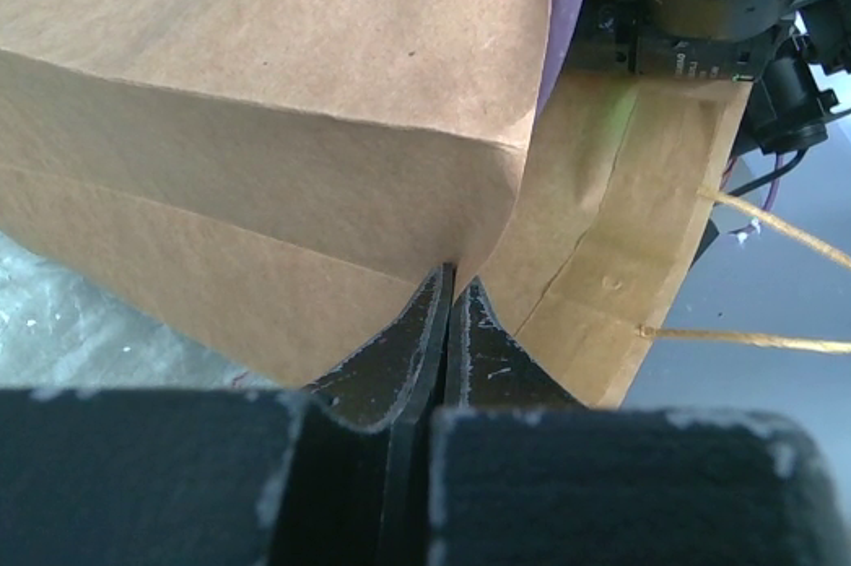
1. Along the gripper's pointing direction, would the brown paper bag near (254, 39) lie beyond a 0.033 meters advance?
Yes
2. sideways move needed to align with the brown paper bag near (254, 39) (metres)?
Left 0.049 meters
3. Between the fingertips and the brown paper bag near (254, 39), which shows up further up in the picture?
The brown paper bag near (254, 39)
